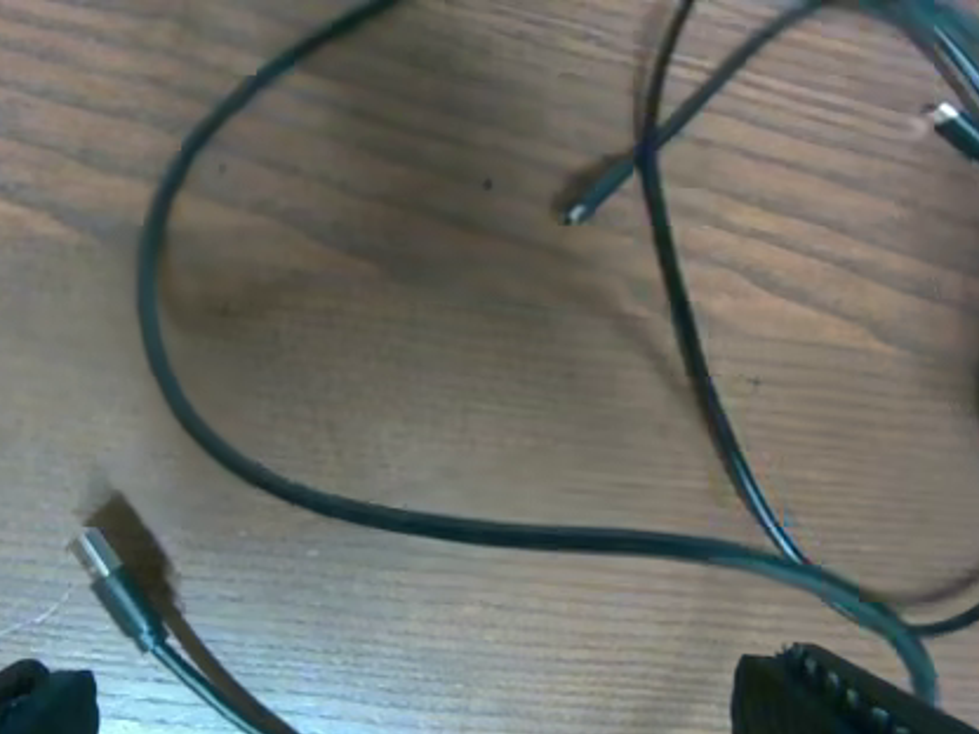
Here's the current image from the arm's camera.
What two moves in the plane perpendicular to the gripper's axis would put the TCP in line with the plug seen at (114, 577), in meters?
left by 0.081, down by 0.057

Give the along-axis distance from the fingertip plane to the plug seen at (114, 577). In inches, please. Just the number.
3.8

